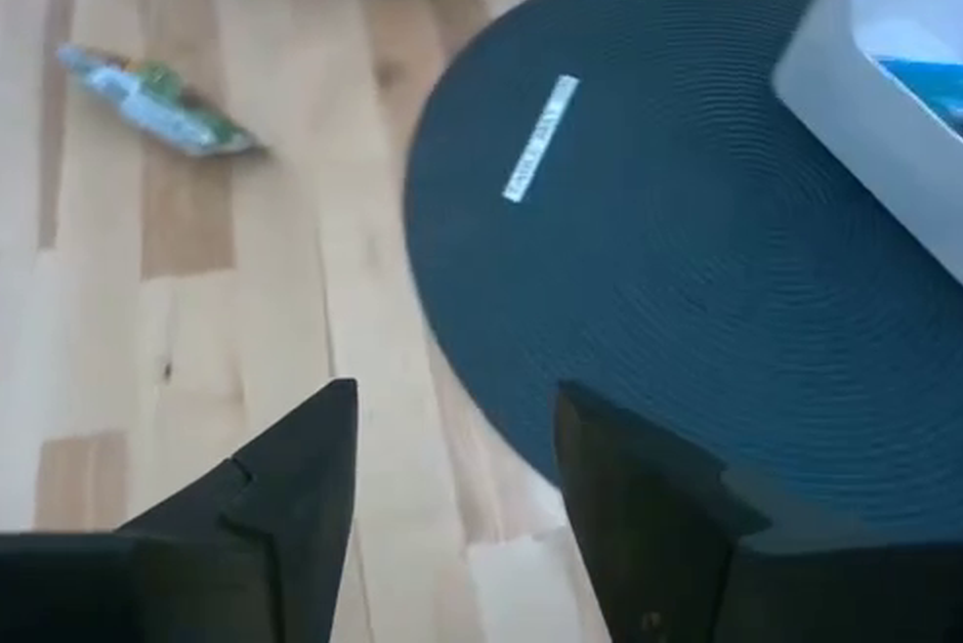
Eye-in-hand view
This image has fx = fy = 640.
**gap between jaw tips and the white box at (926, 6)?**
44.9 centimeters in a straight line.

